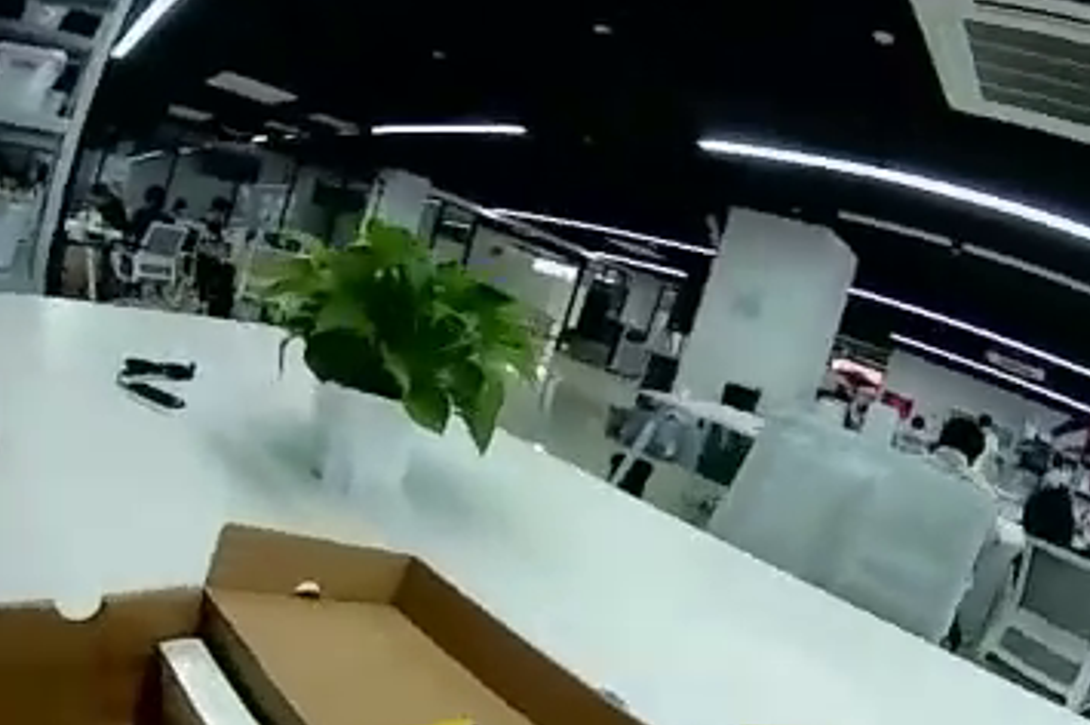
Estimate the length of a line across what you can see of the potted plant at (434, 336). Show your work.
Actual size ≈ 26.1 cm
Edges: (314, 377), (521, 307)
Size in the image = sqrt((521 - 314)^2 + (377 - 307)^2) = 219 px
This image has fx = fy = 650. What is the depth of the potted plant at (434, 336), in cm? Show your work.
Depth = focal length * actual size / size in the image = 650 * 26.1 / 219 = 77.5 cm
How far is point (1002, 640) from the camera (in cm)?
206.7
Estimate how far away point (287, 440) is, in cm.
85.4
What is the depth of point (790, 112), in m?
3.190
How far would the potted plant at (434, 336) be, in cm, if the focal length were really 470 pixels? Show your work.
Depth = focal length * actual size / size in the image = 470 * 26.1 / 219 = 56.0 cm
